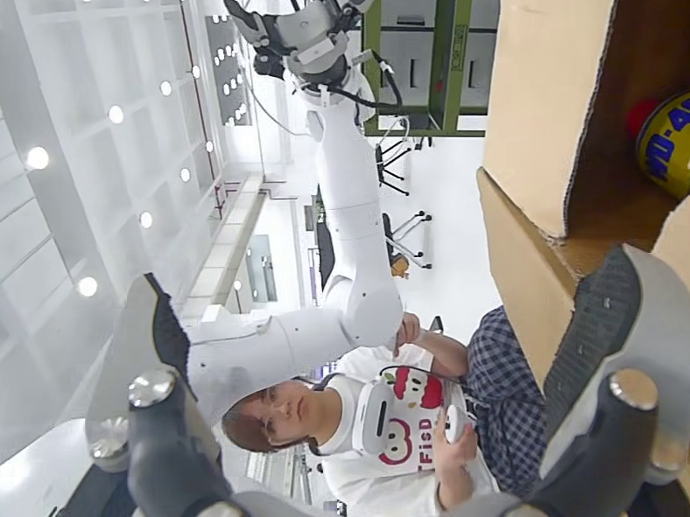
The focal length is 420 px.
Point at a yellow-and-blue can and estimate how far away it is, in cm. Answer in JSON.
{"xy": [674, 142], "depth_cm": 24.6}
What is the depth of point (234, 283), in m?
6.064
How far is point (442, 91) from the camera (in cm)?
161.9
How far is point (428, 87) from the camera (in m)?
1.786
